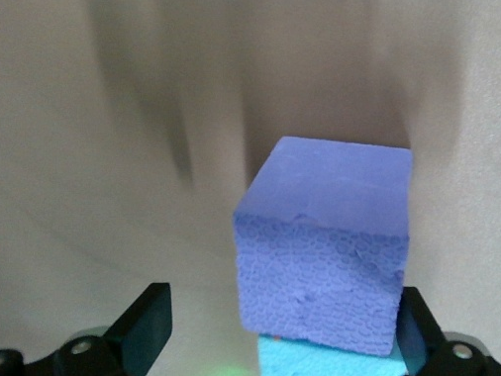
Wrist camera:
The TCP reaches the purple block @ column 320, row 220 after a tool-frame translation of one centimetre to the right, five centimetres up and three centimetres back.
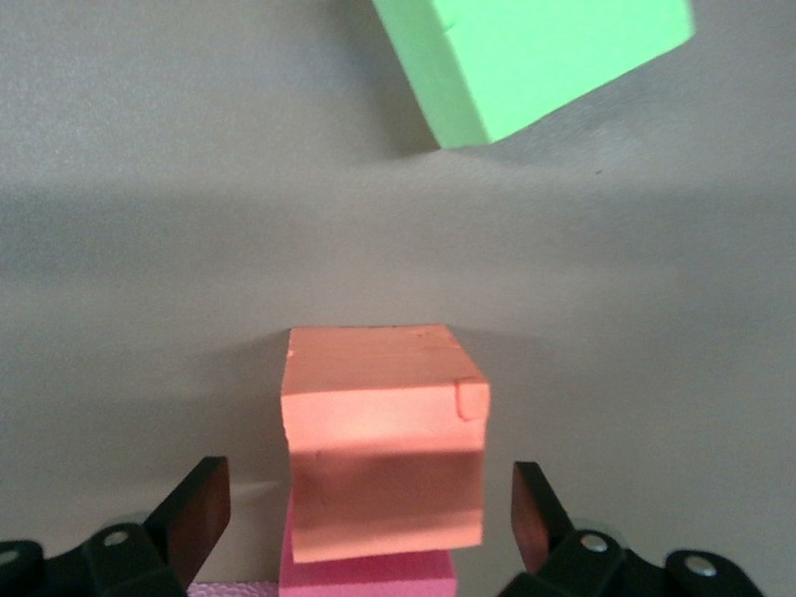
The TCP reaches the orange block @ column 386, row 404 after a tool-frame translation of one centimetre to the right, four centimetres up and two centimetres back.
